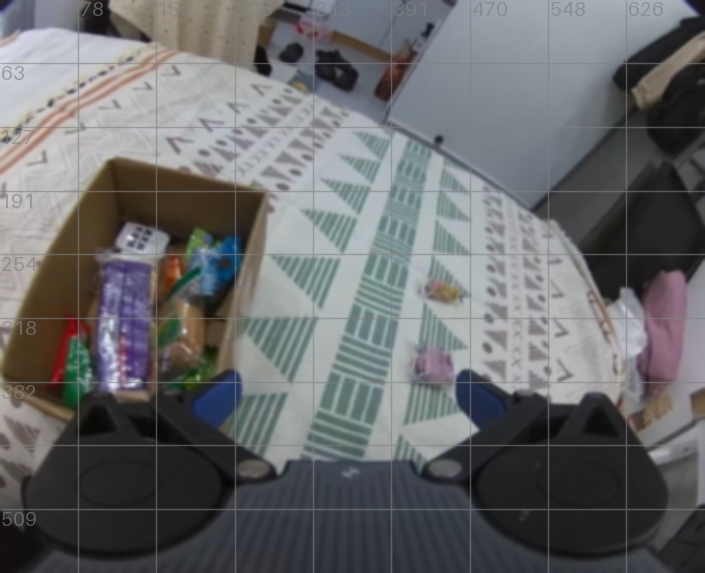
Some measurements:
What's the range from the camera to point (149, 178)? Roughly 0.227 m from the viewpoint.
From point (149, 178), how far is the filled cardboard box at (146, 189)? 0.015 m
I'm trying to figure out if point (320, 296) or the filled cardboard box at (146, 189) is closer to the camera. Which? The filled cardboard box at (146, 189) sits closer.
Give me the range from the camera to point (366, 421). That's 0.287 m.
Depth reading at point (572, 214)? It's 1.264 m away.
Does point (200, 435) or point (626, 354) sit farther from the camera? Point (626, 354) is further.
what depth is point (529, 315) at Roughly 0.458 m from the viewpoint.
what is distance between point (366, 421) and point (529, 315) They're about 0.327 m apart.
